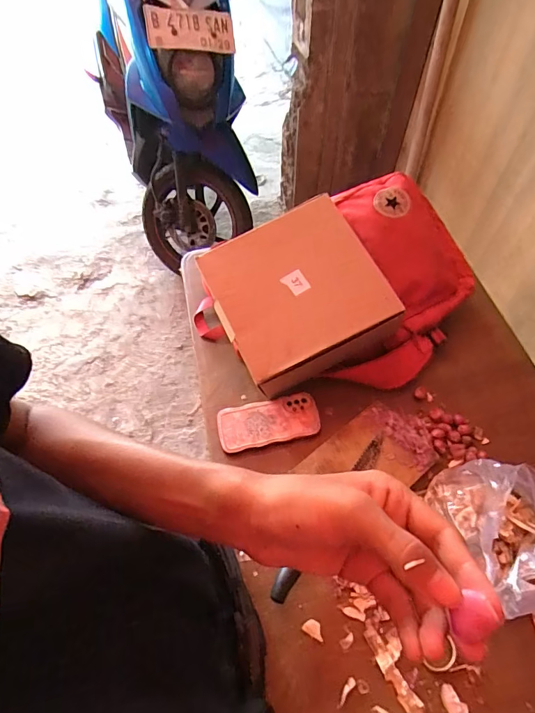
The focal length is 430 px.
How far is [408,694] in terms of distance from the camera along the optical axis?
1.732ft

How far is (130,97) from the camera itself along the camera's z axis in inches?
57.46

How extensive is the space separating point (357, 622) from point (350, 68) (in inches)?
73.96

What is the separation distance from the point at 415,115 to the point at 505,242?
26.07 inches

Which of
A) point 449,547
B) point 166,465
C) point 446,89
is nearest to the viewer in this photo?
point 449,547

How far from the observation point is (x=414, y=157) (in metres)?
1.548

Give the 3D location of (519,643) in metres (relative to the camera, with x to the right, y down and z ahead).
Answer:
(0.332, 0.378, 0.561)

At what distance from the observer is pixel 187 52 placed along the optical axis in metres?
1.346

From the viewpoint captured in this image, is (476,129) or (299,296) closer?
(299,296)

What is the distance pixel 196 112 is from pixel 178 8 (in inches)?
11.05

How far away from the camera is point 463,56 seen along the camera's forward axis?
123.1 centimetres

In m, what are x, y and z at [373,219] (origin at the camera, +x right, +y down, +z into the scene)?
(0.201, -0.261, 0.813)

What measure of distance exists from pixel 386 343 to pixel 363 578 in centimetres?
56.4

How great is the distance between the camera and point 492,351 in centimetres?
79.2

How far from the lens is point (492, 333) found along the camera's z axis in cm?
80.4

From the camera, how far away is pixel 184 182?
5.722ft

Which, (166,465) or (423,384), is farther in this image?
(423,384)

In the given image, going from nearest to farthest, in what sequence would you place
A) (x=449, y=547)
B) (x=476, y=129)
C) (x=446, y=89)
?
(x=449, y=547), (x=476, y=129), (x=446, y=89)

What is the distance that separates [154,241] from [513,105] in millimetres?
1387

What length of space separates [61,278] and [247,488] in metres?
1.953

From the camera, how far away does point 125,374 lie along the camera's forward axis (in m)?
1.684

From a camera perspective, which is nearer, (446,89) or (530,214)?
(530,214)

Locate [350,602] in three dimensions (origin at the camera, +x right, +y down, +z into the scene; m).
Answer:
(0.114, 0.339, 0.586)
